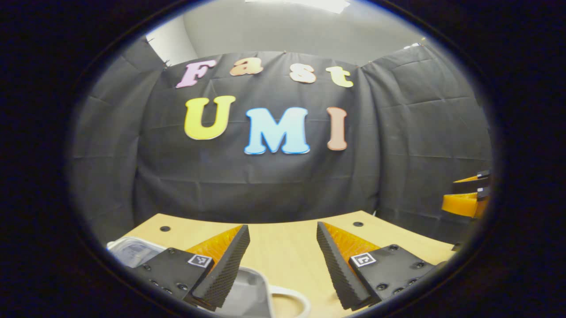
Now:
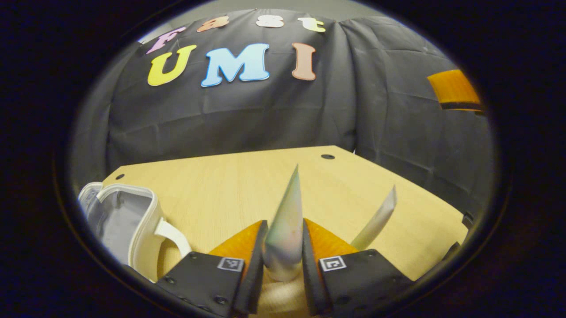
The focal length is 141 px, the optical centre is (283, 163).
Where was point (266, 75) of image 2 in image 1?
[306, 148]
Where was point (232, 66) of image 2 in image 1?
[274, 134]
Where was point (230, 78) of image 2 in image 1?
[273, 149]
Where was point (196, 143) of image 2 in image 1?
[238, 208]
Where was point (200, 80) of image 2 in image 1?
[243, 145]
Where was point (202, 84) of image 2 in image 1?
[246, 150]
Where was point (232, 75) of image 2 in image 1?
[275, 145]
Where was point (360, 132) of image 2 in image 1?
[382, 194]
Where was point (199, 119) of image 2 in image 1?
[242, 187]
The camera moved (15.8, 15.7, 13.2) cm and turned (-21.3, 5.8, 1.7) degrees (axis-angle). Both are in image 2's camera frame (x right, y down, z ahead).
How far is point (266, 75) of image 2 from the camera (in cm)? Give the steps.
Match in image 1: (306, 148)
Lens distortion: too large to triangulate
Estimated depth ~ 71.1 cm
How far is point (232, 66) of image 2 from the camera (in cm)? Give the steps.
Match in image 1: (274, 134)
Lens distortion: too large to triangulate
Estimated depth ~ 63.2 cm
